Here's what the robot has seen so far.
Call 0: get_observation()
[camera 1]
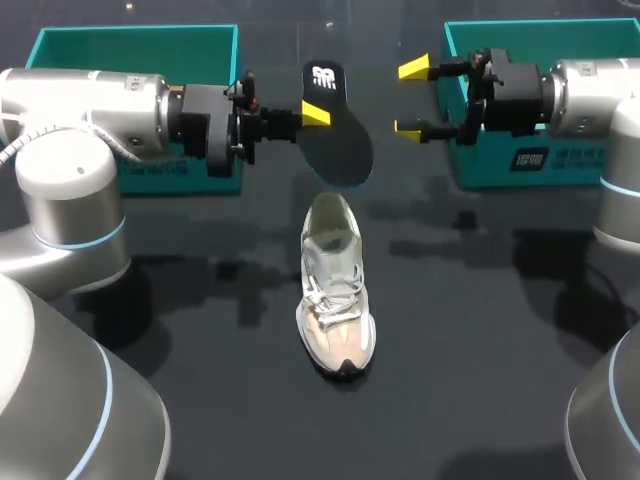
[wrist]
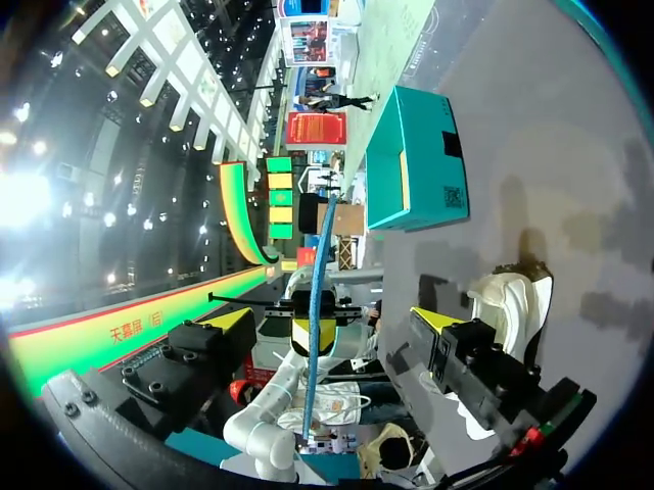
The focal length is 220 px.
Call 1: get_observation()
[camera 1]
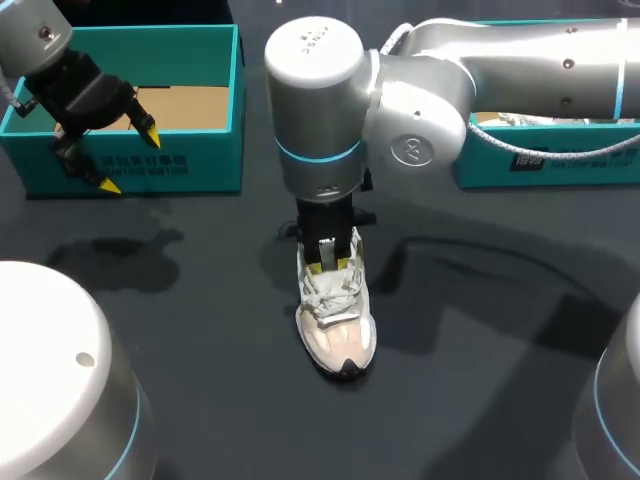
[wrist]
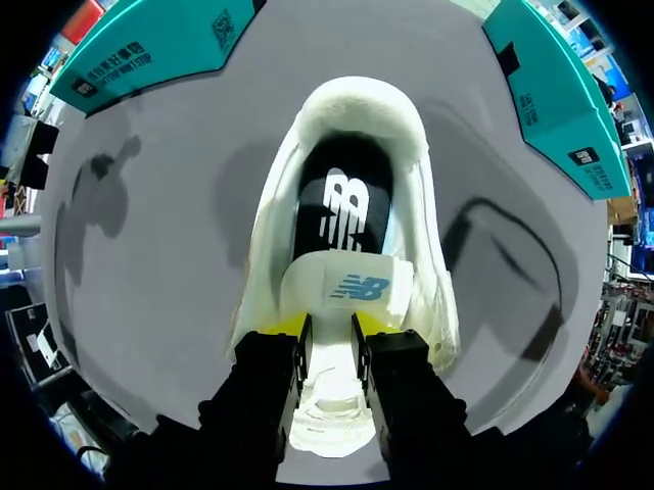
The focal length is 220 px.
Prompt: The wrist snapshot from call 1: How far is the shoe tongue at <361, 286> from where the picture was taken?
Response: 11 cm

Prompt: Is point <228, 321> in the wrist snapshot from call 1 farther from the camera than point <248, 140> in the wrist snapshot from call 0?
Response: nope

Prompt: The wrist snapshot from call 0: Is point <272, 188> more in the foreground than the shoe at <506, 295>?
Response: nope

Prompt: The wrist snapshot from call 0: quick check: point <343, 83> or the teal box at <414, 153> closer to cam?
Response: the teal box at <414, 153>

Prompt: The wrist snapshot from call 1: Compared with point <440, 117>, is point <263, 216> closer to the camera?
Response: yep

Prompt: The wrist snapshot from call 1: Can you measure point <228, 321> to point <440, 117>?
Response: 29 cm

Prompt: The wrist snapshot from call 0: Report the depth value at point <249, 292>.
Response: 775 cm

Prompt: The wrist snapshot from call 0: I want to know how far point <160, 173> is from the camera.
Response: 455 cm

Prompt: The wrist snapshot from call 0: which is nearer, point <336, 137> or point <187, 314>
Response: point <187, 314>

